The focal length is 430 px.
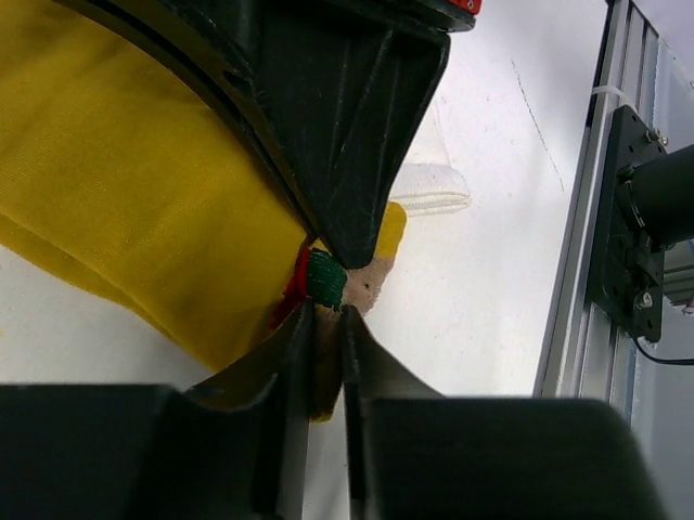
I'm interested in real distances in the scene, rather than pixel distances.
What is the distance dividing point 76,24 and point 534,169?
0.838 feet

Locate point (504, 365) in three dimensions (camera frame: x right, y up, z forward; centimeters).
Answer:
(8.2, -5.3, 21.7)

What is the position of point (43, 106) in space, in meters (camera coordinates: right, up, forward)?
(-0.092, 0.048, 0.128)

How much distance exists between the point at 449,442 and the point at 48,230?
13.1 centimetres

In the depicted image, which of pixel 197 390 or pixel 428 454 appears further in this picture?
pixel 197 390

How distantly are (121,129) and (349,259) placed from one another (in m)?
0.09

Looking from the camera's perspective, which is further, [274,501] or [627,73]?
[627,73]

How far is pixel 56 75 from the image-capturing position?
13.2 centimetres

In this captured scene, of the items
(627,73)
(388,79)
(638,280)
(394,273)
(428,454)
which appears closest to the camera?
(428,454)

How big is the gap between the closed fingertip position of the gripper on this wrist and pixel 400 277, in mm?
57

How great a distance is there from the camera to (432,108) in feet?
0.78

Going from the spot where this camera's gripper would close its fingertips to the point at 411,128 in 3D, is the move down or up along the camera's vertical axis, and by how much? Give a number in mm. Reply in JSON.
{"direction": "up", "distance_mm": 60}

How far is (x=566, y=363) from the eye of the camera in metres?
0.24

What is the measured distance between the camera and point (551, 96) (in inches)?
12.51

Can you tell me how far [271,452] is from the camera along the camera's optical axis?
64 millimetres

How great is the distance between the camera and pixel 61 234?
12.2cm

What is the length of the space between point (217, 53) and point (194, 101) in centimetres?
6.3

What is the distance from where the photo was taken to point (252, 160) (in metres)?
0.15

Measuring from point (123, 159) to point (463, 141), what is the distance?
0.601 ft

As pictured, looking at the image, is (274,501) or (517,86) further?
(517,86)

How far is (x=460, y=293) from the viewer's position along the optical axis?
21.3 cm

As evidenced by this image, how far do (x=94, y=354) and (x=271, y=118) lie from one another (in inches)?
3.46

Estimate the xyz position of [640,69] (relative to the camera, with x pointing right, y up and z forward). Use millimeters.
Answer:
(300, 196, 426)

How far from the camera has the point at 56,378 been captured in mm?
120

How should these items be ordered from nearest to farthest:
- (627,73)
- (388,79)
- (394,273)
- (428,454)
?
(428,454) < (388,79) < (394,273) < (627,73)

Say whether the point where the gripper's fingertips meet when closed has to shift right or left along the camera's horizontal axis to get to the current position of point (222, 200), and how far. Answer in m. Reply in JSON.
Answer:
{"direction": "left", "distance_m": 0.036}

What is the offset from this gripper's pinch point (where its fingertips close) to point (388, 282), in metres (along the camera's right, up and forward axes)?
(0.025, 0.009, 0.042)
